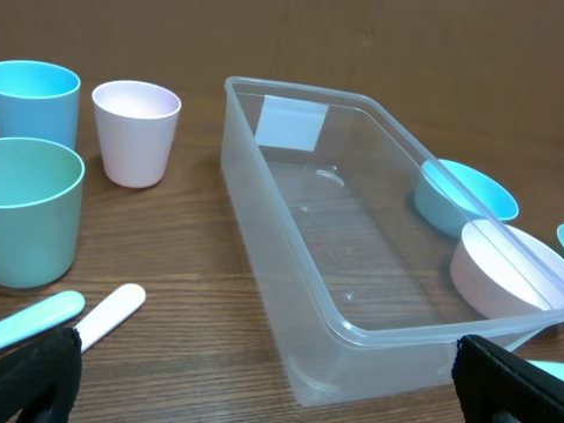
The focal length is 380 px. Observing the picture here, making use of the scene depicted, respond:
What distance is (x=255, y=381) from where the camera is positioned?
0.253 metres

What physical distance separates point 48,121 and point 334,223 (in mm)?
286

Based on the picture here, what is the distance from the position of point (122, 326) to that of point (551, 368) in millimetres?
348

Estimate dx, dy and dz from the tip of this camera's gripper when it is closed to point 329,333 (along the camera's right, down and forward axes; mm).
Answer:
(27, 26, 94)

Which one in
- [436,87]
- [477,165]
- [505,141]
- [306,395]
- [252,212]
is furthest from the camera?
[505,141]

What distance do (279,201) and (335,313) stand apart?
87 millimetres

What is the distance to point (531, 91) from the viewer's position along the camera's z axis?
2.564 ft

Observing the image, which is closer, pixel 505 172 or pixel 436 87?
pixel 505 172

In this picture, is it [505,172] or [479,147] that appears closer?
[505,172]

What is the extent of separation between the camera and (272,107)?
42.9 cm

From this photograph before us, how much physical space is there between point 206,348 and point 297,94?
290 mm

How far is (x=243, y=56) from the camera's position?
0.586 metres

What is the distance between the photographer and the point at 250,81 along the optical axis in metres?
0.401

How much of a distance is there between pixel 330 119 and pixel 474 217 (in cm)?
20.6

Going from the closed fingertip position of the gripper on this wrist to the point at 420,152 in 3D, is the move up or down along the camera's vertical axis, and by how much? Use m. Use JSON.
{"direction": "up", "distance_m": 0.094}

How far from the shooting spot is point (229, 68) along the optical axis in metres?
0.592

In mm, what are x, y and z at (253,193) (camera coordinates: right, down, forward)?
(-24, -15, 311)

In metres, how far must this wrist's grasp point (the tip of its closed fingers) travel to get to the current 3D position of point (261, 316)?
0.206

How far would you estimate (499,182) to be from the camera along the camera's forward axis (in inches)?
24.69

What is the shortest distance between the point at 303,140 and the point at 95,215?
0.826 ft

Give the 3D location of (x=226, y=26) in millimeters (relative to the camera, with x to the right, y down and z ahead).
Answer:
(-81, -268, 550)

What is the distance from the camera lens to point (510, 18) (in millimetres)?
663

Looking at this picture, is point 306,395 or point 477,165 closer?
point 306,395

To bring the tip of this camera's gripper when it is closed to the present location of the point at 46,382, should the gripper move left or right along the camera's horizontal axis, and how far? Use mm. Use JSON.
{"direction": "left", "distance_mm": 46}

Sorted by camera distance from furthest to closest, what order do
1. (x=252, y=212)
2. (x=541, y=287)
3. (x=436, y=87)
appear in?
(x=436, y=87) → (x=252, y=212) → (x=541, y=287)

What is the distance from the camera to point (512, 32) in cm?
68.1

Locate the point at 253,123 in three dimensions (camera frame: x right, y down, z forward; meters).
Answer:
(-0.033, -0.099, 0.434)
